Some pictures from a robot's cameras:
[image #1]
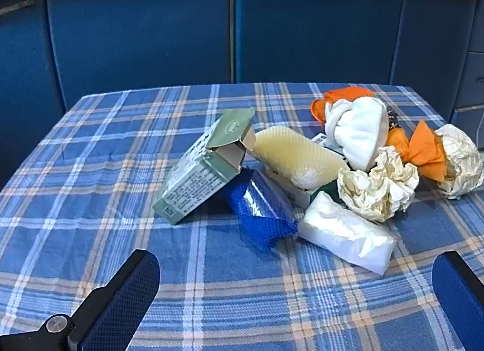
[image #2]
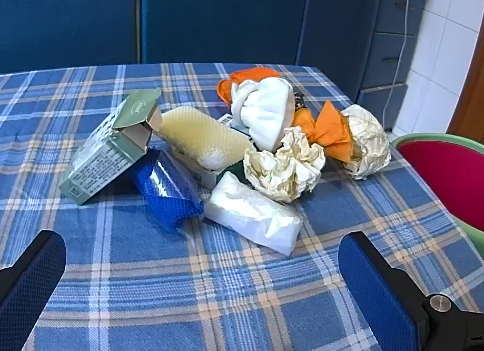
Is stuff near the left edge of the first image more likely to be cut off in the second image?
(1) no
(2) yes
2
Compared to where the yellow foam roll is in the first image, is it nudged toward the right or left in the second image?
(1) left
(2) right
1
